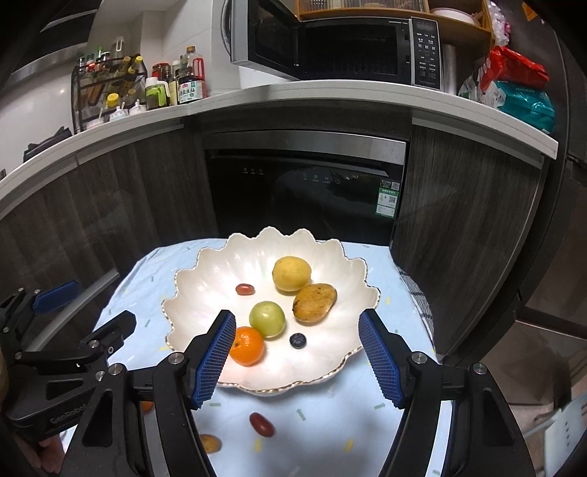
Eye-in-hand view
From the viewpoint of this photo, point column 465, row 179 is 0.342 meters away.
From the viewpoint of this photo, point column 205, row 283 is 0.336 meters away.
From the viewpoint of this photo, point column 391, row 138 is 0.380 meters away.
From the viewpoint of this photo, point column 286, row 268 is 0.328 meters away.
